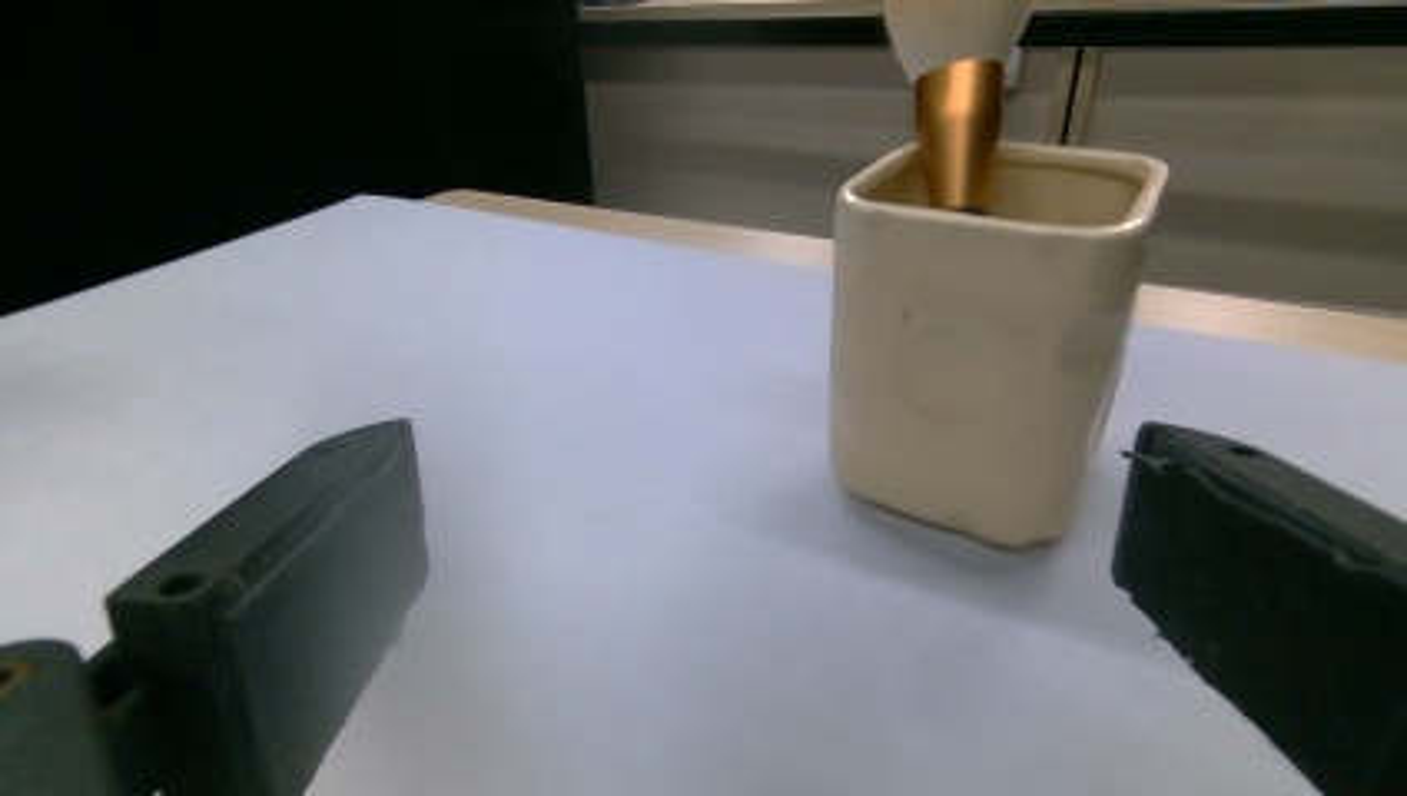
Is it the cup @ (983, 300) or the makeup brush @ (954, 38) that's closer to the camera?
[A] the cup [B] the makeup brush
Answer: A
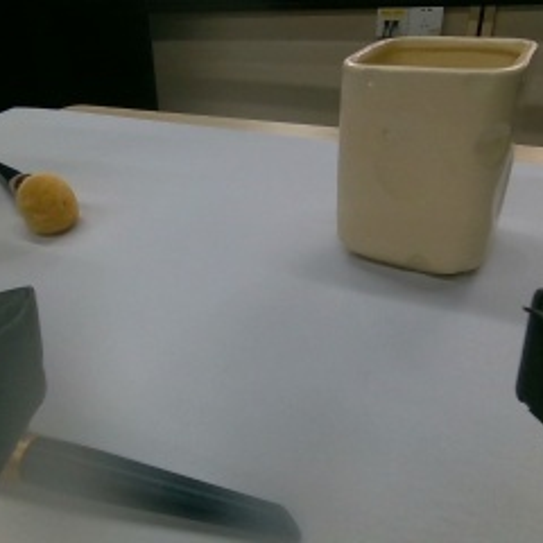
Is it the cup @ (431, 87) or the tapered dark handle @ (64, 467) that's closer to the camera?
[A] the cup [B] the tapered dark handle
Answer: B
